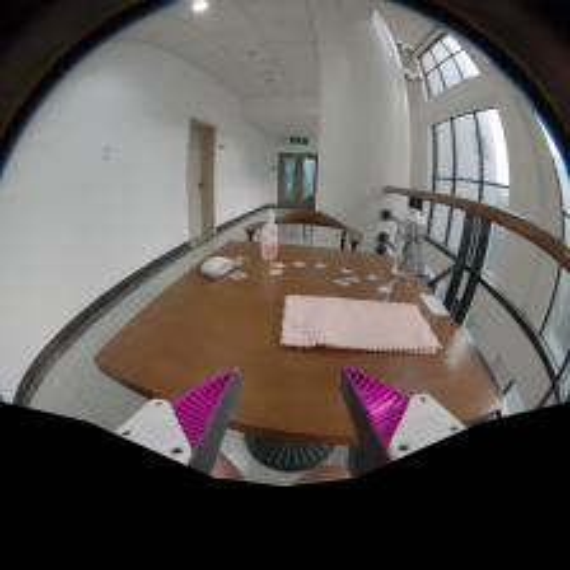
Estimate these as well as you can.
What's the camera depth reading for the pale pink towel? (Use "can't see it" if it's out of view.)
0.37 m

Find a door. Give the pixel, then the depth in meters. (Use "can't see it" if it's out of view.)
<202, 179>, 3.40 m

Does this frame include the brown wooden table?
Yes

